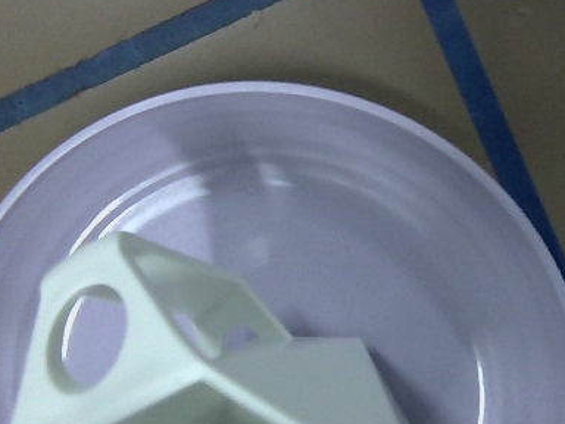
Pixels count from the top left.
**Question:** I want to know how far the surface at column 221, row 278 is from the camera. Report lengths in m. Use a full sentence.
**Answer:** In camera coordinates, the surface at column 221, row 278 has a depth of 0.213 meters.

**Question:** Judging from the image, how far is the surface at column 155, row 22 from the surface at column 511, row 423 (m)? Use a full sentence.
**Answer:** The 3D distance between the surface at column 155, row 22 and the surface at column 511, row 423 comes to 0.172 meters.

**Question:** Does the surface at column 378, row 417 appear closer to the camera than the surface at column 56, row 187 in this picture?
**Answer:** Yes

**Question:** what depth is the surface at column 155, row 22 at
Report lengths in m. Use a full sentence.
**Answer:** The camera sees the surface at column 155, row 22 at a depth of 0.230 meters.

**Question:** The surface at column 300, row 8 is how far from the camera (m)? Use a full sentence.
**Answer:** The camera's distance to the surface at column 300, row 8 comes out to 0.222 meters.

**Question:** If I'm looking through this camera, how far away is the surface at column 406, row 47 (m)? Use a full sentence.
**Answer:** Measured from the camera, the surface at column 406, row 47 is 0.216 meters away.

